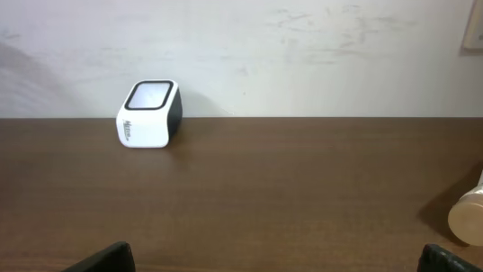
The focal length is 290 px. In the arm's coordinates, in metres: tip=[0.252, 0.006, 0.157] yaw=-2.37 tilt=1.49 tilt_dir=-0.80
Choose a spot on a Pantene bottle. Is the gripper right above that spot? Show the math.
Pantene bottle: at (479, 212)
Where the gripper would land: below the image
Gap right in the image ≈ 0.201 m
Gap up in the image ≈ 0.158 m
Image right, in the arm's axes = (cos(yaw), sin(yaw)) = (cos(-2.37), sin(-2.37)) = (-0.717, -0.697)
Image up, in the arm's axes = (-sin(yaw), cos(yaw)) = (0.697, -0.717)
Move = gap right × image right + gap up × image up = 0.201 × (-0.717, -0.697) + 0.158 × (0.697, -0.717) = (-0.034, -0.253) m
New position = tip + move = (0.252, 0.006) + (-0.034, -0.253) = (0.218, -0.247) m
Distance to move = √((-0.034)² + (-0.253)²) = 0.255 m
Lined up (within 0.02 m)? 0.255 ≥ 0.02, so no
